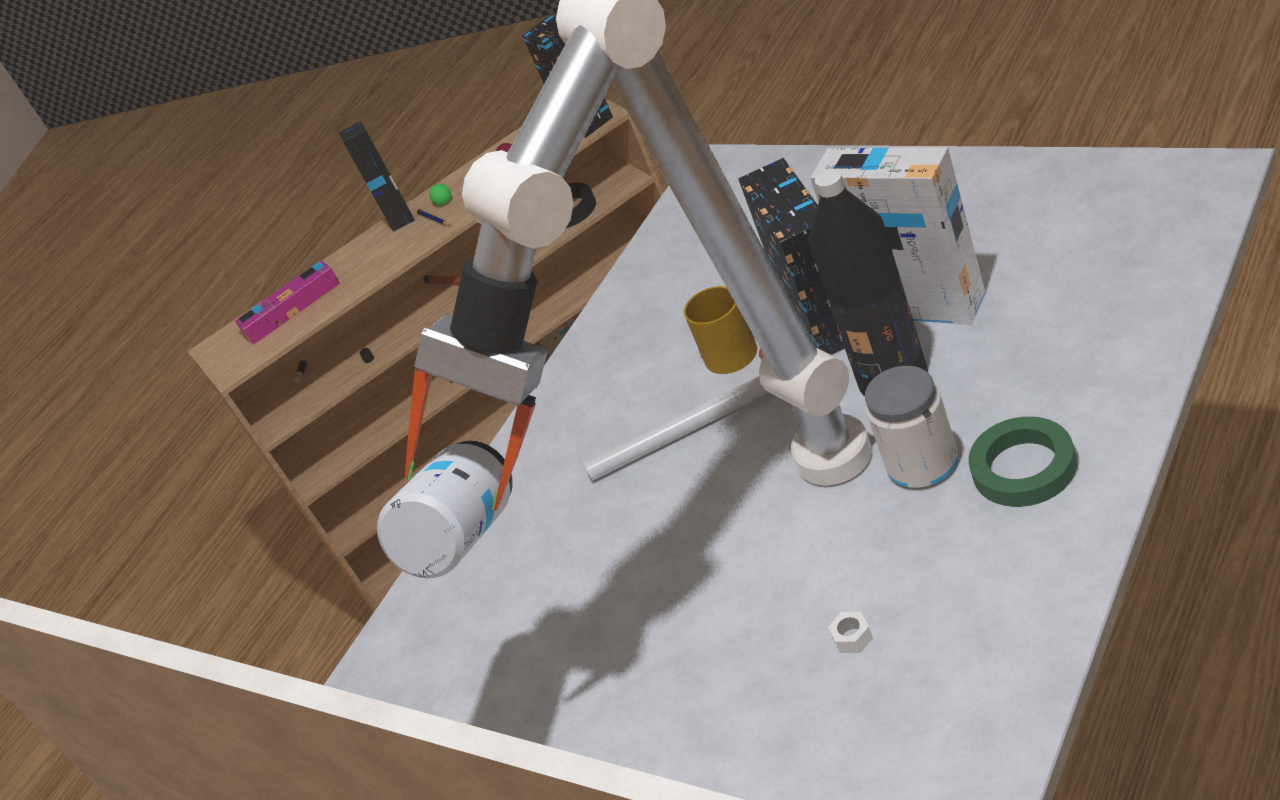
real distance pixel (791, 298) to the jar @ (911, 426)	0.37 meters
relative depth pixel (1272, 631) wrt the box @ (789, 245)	0.64 meters
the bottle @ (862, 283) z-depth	1.78 meters
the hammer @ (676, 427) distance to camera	1.97 meters
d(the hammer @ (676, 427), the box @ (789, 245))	0.27 meters
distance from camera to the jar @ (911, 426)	1.71 meters
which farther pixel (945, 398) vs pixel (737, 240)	pixel (945, 398)
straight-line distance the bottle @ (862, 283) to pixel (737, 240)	0.24 meters
